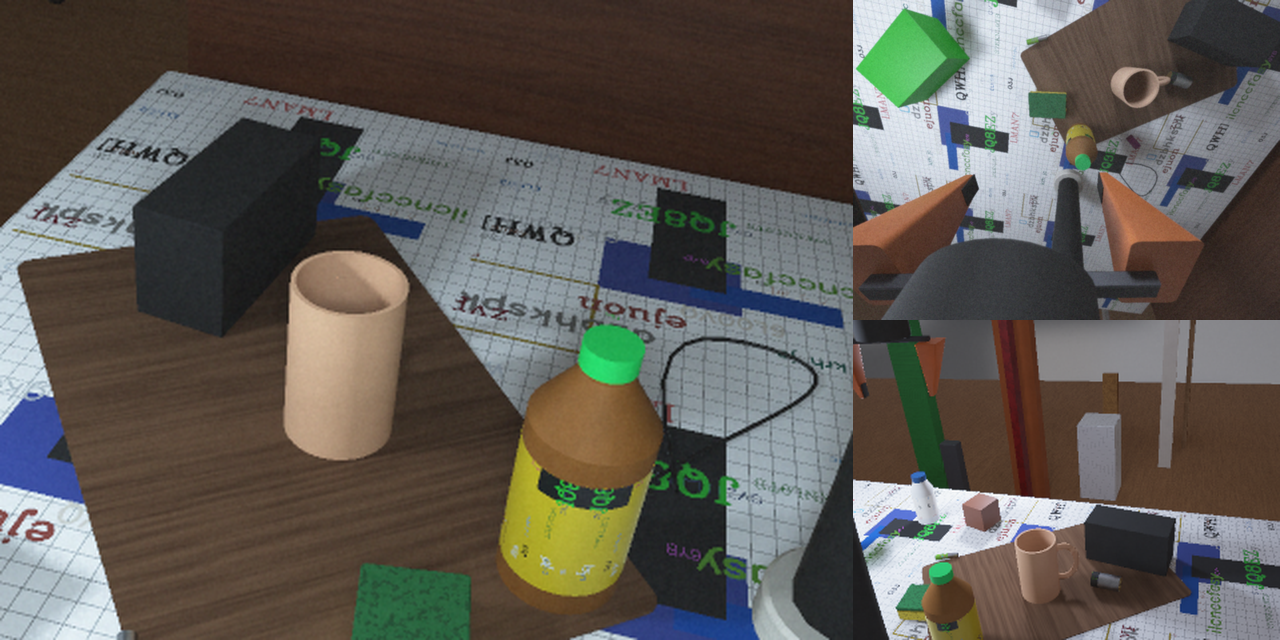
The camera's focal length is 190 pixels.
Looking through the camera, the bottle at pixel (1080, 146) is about 38 centimeters away.
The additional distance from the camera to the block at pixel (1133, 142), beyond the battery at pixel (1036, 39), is 10 centimeters.
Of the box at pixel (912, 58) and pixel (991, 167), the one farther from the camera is pixel (991, 167).
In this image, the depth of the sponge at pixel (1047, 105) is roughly 44 centimeters.
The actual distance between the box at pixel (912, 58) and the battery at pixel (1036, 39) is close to 23 centimeters.
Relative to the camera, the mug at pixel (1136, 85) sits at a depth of 44 centimeters.
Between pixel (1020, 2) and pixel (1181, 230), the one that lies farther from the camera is pixel (1020, 2).
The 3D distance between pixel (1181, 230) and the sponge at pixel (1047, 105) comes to 41 centimeters.
